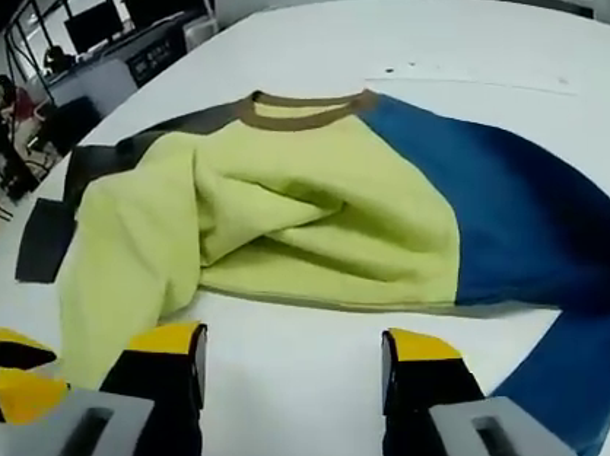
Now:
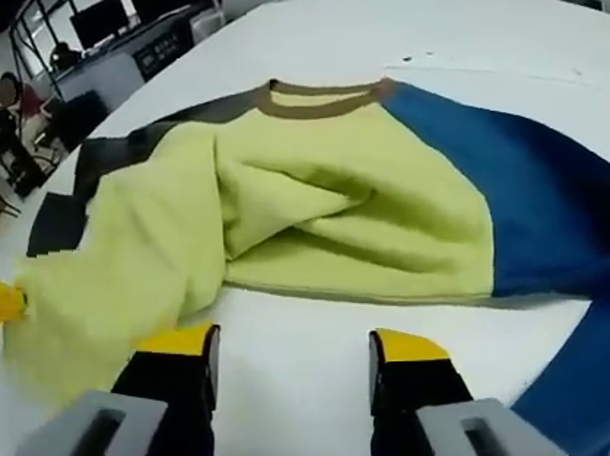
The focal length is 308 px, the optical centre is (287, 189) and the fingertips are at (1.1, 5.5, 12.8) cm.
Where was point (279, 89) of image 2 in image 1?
[263, 100]
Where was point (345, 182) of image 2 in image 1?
[318, 194]
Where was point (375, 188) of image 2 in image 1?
[346, 200]
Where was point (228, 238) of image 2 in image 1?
[204, 246]
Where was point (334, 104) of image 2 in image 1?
[315, 116]
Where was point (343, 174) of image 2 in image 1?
[317, 185]
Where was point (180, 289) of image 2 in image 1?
[159, 292]
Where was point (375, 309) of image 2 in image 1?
[342, 315]
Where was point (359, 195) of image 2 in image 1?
[331, 207]
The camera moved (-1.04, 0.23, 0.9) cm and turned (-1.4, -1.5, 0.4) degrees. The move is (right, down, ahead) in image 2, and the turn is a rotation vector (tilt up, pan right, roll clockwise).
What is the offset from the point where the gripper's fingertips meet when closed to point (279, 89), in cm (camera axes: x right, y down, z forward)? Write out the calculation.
In image 1: (263, 100)
Lens distortion: small
With the camera's turn undone = (263, 100) rotated by (1.4, 1.5, -0.4) degrees = (270, 92)
Shift in x = 270 - 279 = -9 px, too small to triangulate
Estimated depth ≈ 31.7 cm
Right of the camera ≈ -0.8 cm
Down from the camera ≈ -10.7 cm
Offset = (right, down, depth) - fingertips = (-0.8, -10.7, 31.7) - (1.1, 5.5, 12.8) = (-1.9, -16.2, 18.9) cm
Between the fingers? no
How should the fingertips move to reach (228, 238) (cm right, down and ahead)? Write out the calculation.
In image 1: (204, 246)
Lens distortion: too large to triangulate
Estimated depth ≈ 16.8 cm
Right of the camera ≈ -3.3 cm
Down from the camera ≈ 2.8 cm
Offset = (right, down, depth) - fingertips = (-3.3, 2.8, 16.8) - (1.1, 5.5, 12.8) = (-4.4, -2.7, 4.0) cm
Between the fingers? no
